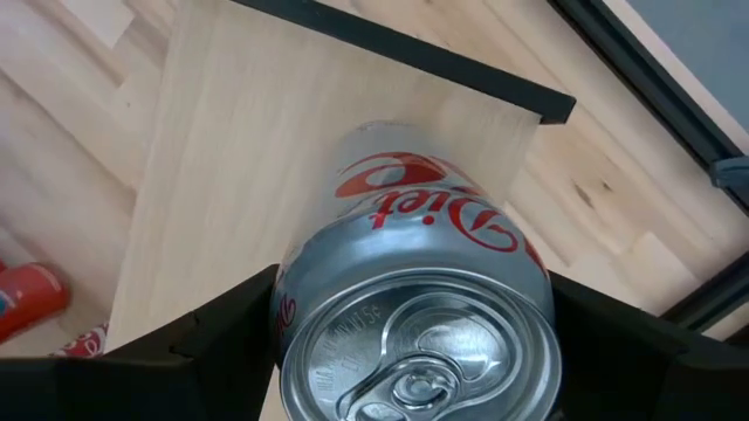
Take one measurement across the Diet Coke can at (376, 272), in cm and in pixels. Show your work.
True size ≈ 5.9 cm
Edge pixels: (279, 272), (545, 272)
Size in the image = 545 - 279 = 266 px
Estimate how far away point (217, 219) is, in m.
0.217
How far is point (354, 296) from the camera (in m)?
0.074
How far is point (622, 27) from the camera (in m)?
0.290
